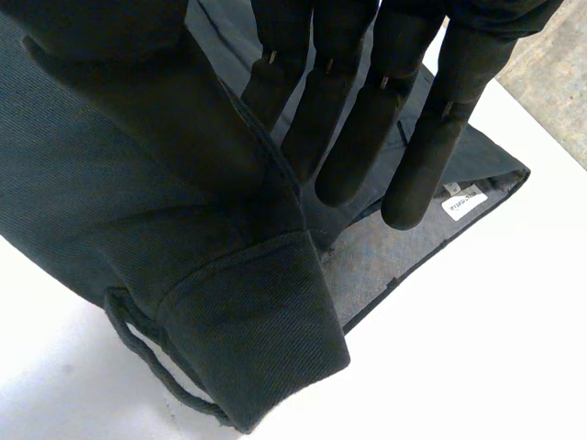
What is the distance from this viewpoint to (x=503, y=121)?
51.1cm

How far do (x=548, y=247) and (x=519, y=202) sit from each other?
0.178 feet

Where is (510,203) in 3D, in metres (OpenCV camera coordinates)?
(0.216, -0.013, 0.352)

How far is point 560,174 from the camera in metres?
0.49

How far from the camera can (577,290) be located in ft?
1.01

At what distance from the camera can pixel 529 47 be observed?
23.50 inches

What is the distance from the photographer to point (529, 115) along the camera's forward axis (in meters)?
0.61

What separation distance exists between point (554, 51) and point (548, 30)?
0.114 ft

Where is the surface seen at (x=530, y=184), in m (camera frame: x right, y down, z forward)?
(0.273, -0.037, 0.407)

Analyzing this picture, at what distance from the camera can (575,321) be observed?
0.921ft

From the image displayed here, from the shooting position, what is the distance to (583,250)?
365 mm

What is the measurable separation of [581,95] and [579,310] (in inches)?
17.31

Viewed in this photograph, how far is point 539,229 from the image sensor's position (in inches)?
13.63
